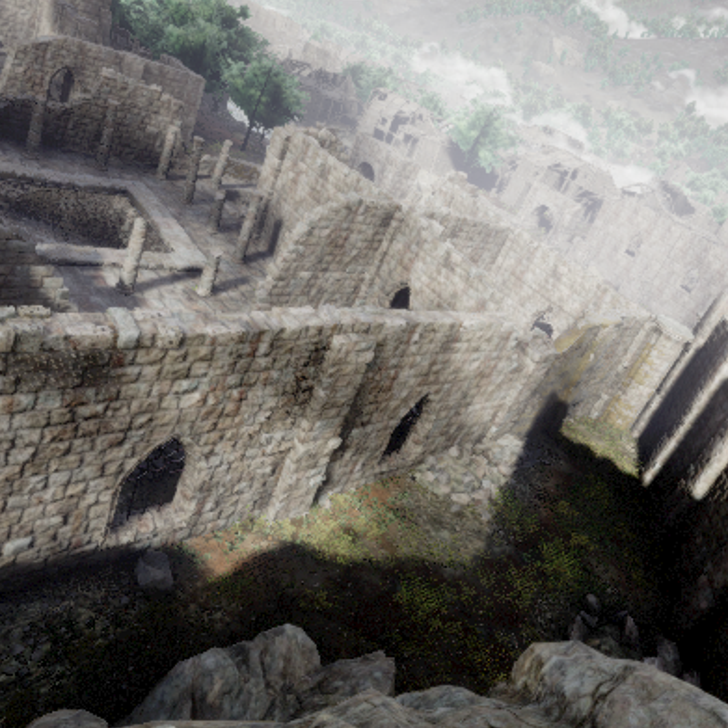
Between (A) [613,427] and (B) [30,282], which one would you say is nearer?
(B) [30,282]

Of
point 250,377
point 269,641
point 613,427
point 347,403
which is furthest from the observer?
point 613,427

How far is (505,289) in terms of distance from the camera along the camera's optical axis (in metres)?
34.5

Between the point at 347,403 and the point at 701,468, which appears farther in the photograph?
the point at 701,468

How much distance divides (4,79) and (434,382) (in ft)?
137

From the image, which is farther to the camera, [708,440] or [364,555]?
[708,440]

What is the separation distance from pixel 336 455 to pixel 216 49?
175 feet

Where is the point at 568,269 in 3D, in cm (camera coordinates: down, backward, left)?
(-525, -3130, -1135)

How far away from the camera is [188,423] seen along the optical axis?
14.0 metres

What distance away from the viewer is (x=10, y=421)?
1139cm

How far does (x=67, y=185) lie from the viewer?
108ft

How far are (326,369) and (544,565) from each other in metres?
10.0

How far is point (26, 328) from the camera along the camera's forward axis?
34.6 feet

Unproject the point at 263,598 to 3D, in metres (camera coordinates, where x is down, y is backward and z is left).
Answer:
(5.81, -15.70, 2.37)

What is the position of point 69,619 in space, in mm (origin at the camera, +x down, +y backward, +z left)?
(5381, -14006, 6113)

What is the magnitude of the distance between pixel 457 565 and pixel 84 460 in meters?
10.8

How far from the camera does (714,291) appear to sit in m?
59.7

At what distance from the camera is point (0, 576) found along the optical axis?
44.7 ft

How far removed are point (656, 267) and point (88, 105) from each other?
5728cm

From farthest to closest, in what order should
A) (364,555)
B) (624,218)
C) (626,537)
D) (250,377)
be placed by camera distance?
(624,218) > (626,537) > (364,555) > (250,377)

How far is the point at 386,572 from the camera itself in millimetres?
17436

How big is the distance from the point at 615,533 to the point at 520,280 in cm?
1626

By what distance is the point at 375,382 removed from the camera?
17.2m
